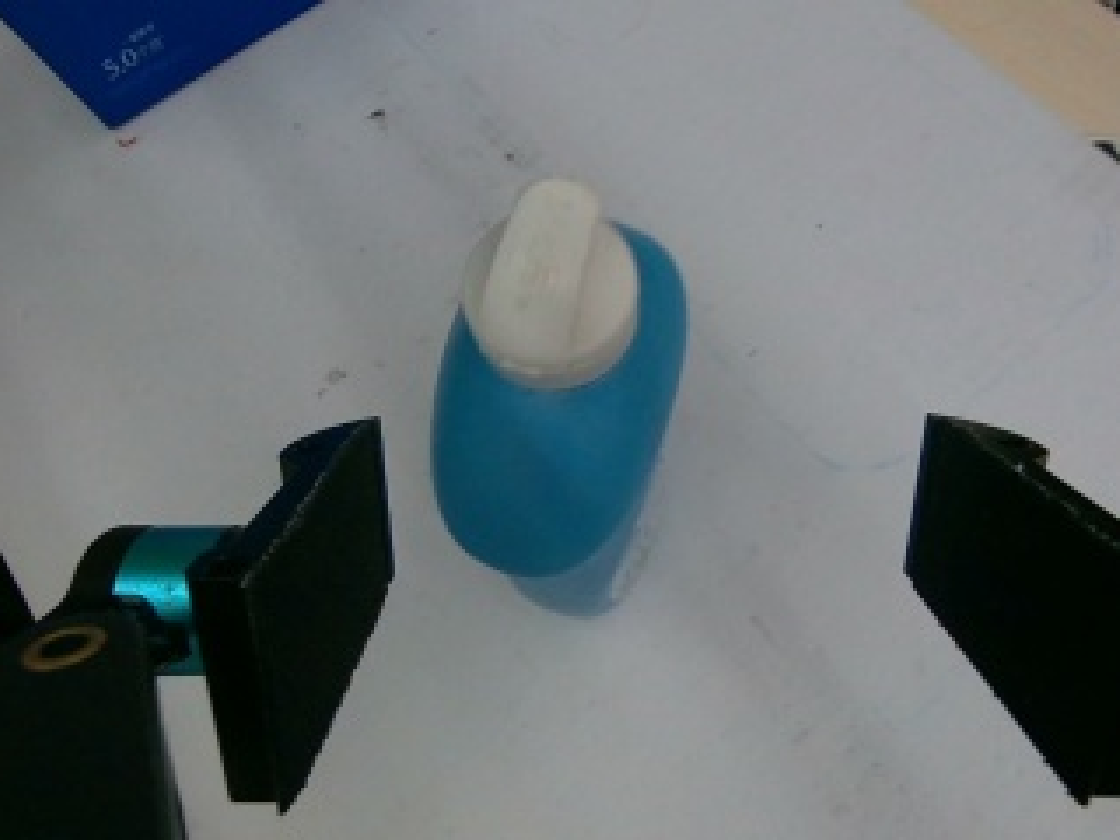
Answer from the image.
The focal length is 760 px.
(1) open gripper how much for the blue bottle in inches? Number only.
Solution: 1.9
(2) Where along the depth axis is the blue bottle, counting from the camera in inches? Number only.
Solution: 5.6
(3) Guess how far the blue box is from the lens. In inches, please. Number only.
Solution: 14.6
